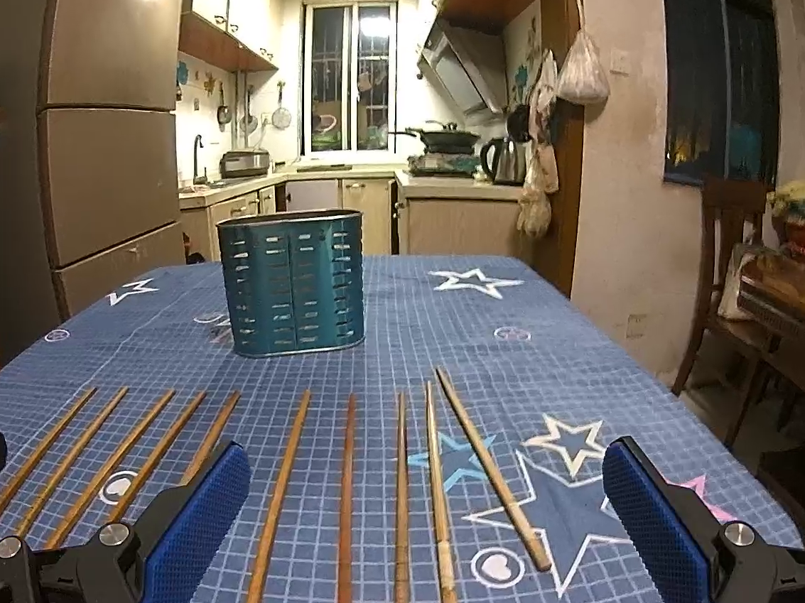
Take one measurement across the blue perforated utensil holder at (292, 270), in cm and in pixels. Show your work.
Real span ≈ 14.6 cm
Edges: (225, 289), (362, 275)
Span in pixels = √((362 − 225)² + (289 − 275)²) = 138 px
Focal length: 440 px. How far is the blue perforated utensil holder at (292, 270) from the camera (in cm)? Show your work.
Distance = focal length × real span / span in pixels = 440 × 14.6 / 138 = 46.6 cm
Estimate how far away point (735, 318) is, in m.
1.42
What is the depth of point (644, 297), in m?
1.57
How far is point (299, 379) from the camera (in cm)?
40.1
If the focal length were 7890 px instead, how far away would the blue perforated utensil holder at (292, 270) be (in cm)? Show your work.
Distance = focal length × real span / span in pixels = 7890 × 14.6 / 138 = 834.7 cm
